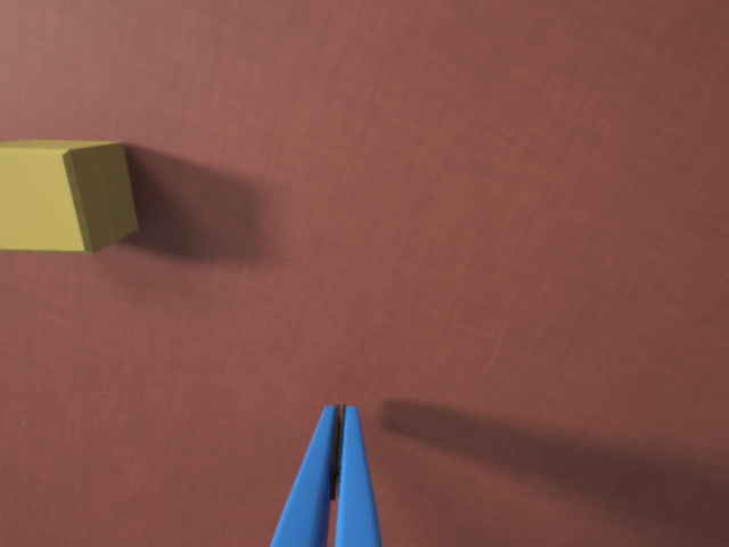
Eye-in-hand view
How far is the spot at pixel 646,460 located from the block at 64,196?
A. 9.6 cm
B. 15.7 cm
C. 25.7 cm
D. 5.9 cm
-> C
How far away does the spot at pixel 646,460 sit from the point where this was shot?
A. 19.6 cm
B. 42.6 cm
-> A
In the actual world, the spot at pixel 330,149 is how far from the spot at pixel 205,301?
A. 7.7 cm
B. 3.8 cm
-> A
